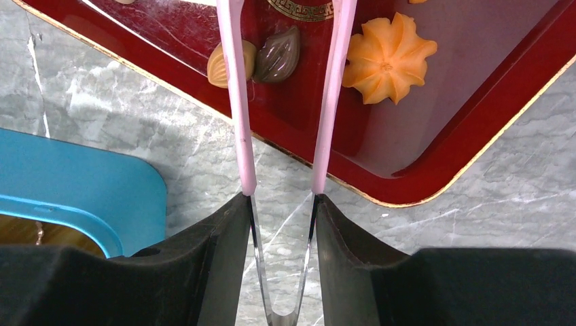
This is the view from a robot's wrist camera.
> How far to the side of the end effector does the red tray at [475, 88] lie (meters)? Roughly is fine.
Right: 0.10 meters.
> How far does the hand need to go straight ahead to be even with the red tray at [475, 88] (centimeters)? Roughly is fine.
5 centimeters.
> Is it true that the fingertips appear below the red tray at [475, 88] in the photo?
Yes.
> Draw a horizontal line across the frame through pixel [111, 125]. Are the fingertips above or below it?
Below.
